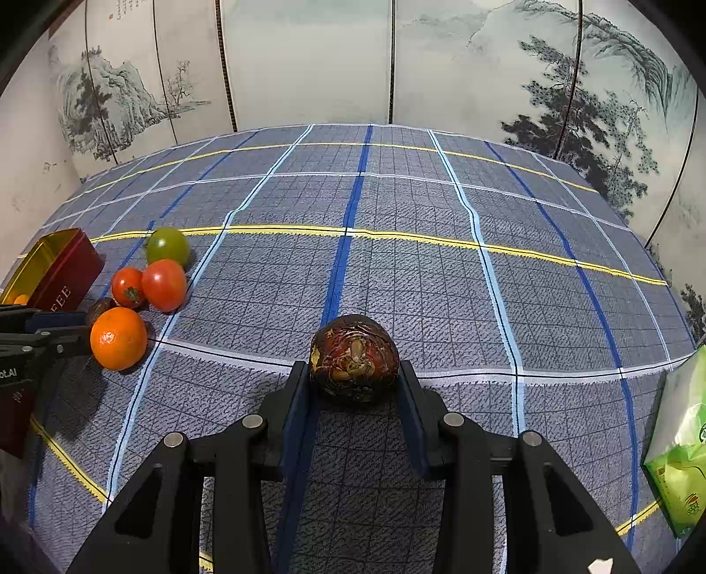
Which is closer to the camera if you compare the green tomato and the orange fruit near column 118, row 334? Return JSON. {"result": "orange fruit"}
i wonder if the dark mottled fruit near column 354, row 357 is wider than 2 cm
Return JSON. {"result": true}
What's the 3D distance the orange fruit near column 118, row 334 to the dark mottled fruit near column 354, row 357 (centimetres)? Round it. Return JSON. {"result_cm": 13}
